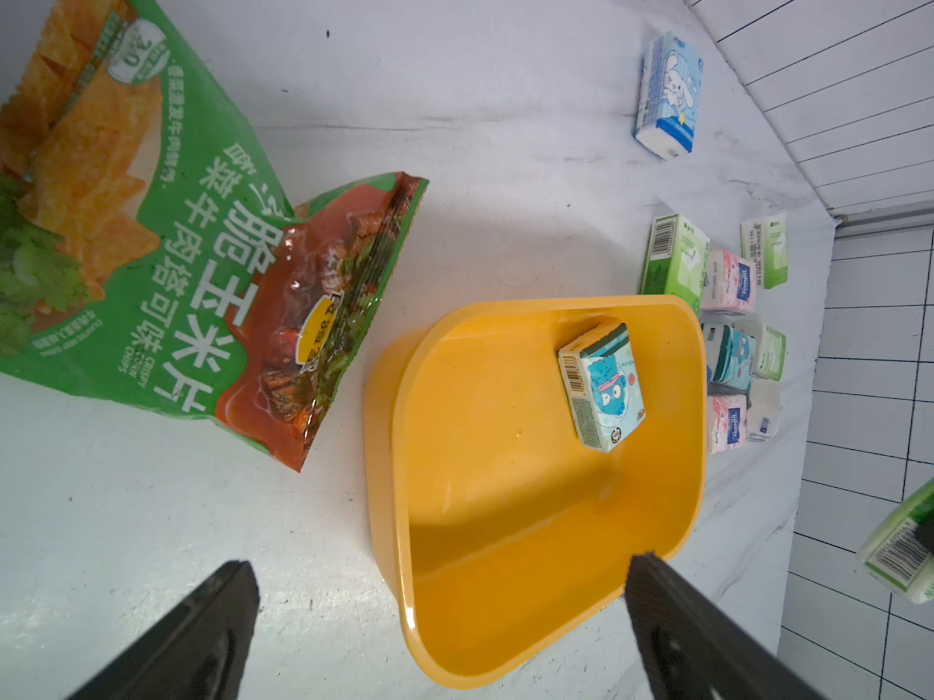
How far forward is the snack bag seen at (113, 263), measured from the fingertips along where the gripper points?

5.6 cm

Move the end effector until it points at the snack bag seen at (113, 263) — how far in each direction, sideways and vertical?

Left: 9.7 cm; up: 5.6 cm

